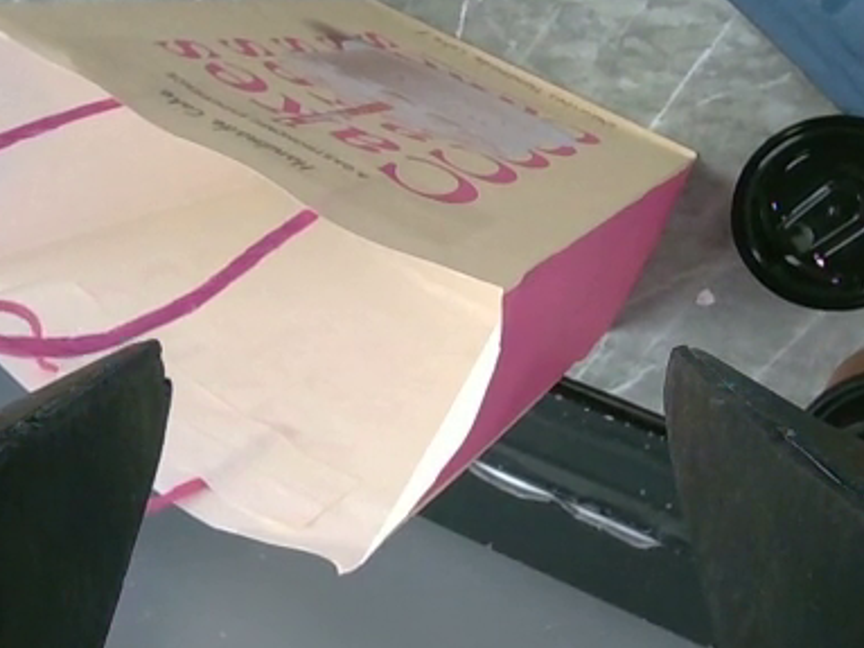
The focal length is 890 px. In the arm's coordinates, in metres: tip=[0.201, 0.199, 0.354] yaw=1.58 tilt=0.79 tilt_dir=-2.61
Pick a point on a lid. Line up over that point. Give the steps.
Lid: at (840, 195)
Going straight down, the gripper lands at: (743, 167)
Error right in the image ≈ 0.048 m
Error up in the image ≈ -0.008 m
Image right, in the arm's axes = (cos(yaw), sin(yaw)) = (cos(1.58), sin(1.58)) = (-0.009, 1.000)
Image up, in the arm's axes = (-sin(yaw), cos(yaw)) = (-1.000, -0.009)
Move = error right × image right + error up × image up = 0.048 × (-0.009, 1.000) + (-0.008) × (-1.000, -0.009) = (0.008, 0.048) m
Goal = tip + move = (0.201, 0.199) + (0.008, 0.048) = (0.209, 0.247) m
Distance to move = √(0.008² + 0.048²) = 0.049 m
Lined up before the move (within 0.02 m)? 0.049 ≥ 0.02, so no
